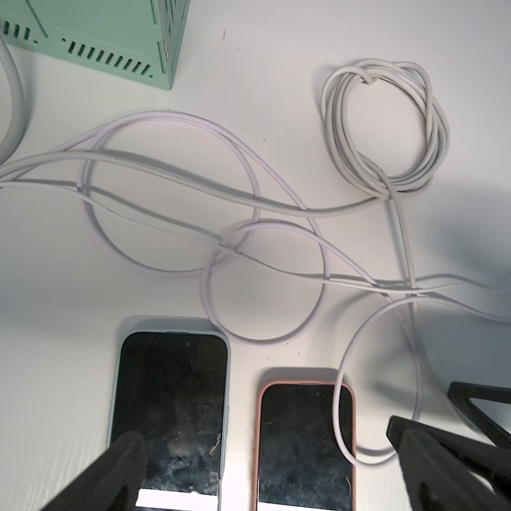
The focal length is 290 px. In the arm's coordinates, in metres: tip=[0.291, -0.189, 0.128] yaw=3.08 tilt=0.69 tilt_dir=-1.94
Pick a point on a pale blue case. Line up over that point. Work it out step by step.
Pale blue case: at (170, 388)
Going straight down, the gripper lands at: (235, 371)
Error right in the image ≈ -0.043 m
Error up in the image ≈ -0.008 m
Image right, in the arm's axes = (cos(yaw), sin(yaw)) = (cos(3.08), sin(3.08)) = (-0.998, 0.062)
Image up, in the arm's axes = (-sin(yaw), cos(yaw)) = (-0.062, -0.998)
Move = error right × image right + error up × image up = -0.043 × (-0.998, 0.062) + (-0.008) × (-0.062, -0.998) = (0.043, 0.005) m
Goal = tip + move = (0.291, -0.189) + (0.043, 0.005) = (0.334, -0.184) m
Distance to move = √(0.043² + 0.005²) = 0.043 m
Lined up before the move (within 0.02 m)? 0.043 ≥ 0.02, so no
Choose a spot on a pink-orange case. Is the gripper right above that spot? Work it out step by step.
Pink-orange case: at (304, 442)
Going straight down, the gripper lands at: (235, 371)
Error right in the image ≈ 0.049 m
Error up in the image ≈ -0.045 m
Image right, in the arm's axes = (cos(yaw), sin(yaw)) = (cos(3.08), sin(3.08)) = (-0.998, 0.062)
Image up, in the arm's axes = (-sin(yaw), cos(yaw)) = (-0.062, -0.998)
Move = error right × image right + error up × image up = 0.049 × (-0.998, 0.062) + (-0.045) × (-0.062, -0.998) = (-0.046, 0.048) m
Goal = tip + move = (0.291, -0.189) + (-0.046, 0.048) = (0.245, -0.141) m
Distance to move = √((-0.046)² + 0.048²) = 0.066 m
Lined up (within 0.02 m)? 0.066 ≥ 0.02, so no
